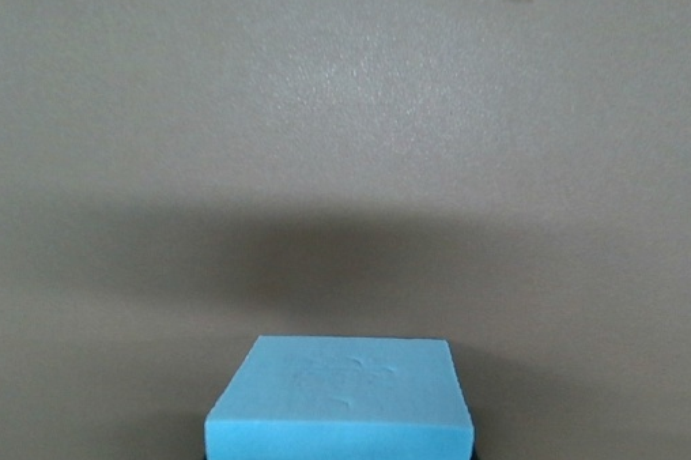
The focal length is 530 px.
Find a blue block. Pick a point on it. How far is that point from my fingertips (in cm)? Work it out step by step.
Where the fingertips would meet: pixel (346, 450), depth ≈ 16.4 cm
Blue block: pixel (340, 436), depth ≈ 11.8 cm
Ahead = object depth - fingertip depth = 11.8 - 16.4 = -4.6 cm
Right of the fingertips ≈ 0.2 cm
Down from the fingertips ≈ -2.1 cm
Total distance = √(ahead² + right² + down²) = √((-4.6)² + 0.2² + (-2.1)²) = 5.1 cm
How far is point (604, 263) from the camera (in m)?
0.17
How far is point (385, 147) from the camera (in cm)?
16.0
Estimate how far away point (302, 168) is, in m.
0.16
